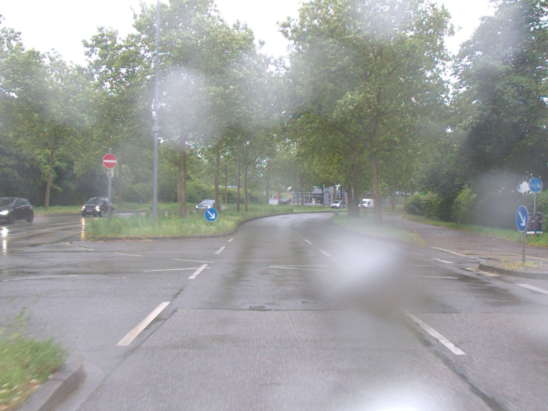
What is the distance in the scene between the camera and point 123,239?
24908mm

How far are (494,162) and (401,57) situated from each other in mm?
8320

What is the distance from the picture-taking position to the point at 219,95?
33395 mm

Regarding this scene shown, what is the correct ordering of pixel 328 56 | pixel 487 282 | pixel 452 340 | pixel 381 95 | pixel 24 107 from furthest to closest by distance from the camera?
pixel 24 107
pixel 381 95
pixel 328 56
pixel 487 282
pixel 452 340

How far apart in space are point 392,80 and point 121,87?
49.4 ft

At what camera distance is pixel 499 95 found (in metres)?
35.8

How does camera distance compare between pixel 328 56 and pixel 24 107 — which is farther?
pixel 24 107

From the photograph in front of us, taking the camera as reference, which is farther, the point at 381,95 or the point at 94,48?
the point at 94,48

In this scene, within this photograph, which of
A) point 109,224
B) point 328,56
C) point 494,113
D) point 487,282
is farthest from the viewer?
point 494,113

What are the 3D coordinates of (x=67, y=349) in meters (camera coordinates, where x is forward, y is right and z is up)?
(5.35, -1.69, -1.12)

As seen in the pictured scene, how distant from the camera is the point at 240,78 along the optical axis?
33291mm

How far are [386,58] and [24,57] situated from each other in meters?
24.6

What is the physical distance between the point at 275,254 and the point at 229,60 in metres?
17.8

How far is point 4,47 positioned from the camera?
137ft

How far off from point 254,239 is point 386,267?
43.7ft

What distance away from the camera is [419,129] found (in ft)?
113

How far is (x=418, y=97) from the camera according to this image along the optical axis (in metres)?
34.2

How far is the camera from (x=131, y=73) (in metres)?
38.0

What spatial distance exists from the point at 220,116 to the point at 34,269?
2564 cm

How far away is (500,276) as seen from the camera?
48.4 ft

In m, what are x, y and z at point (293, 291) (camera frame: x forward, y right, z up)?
(10.74, 0.32, -1.37)

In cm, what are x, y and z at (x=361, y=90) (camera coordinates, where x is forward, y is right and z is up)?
(3248, 446, 557)

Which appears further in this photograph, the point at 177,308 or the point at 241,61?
the point at 241,61
